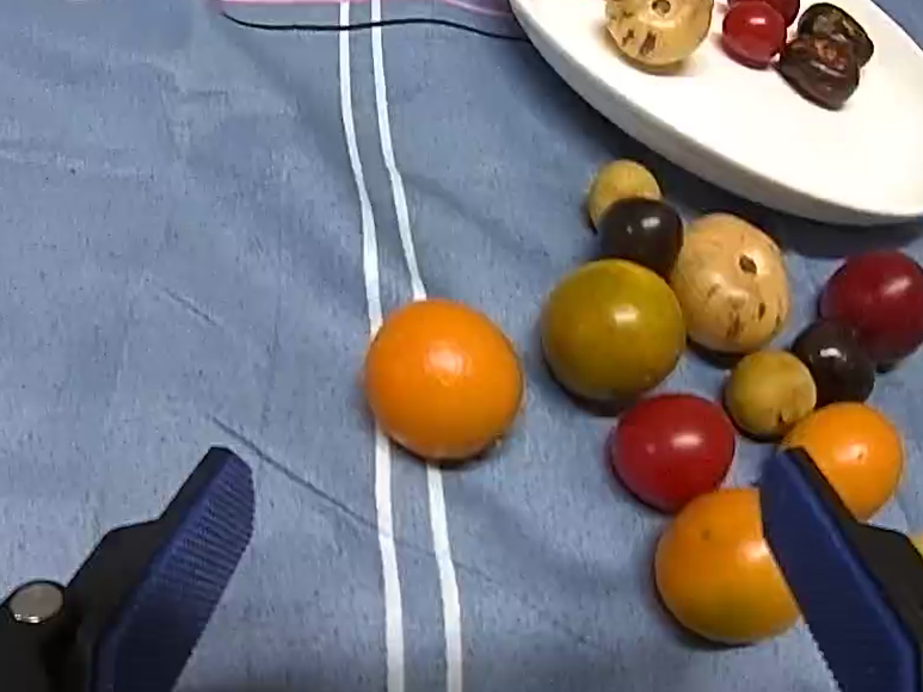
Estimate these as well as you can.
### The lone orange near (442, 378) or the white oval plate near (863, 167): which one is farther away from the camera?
Farther: the white oval plate

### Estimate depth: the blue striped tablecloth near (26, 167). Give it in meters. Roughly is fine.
Estimated at 0.20 m.

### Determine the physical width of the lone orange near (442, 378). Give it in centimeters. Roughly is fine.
It measures about 4 cm.

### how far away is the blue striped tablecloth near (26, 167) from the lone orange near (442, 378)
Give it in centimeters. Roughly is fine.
About 16 cm.

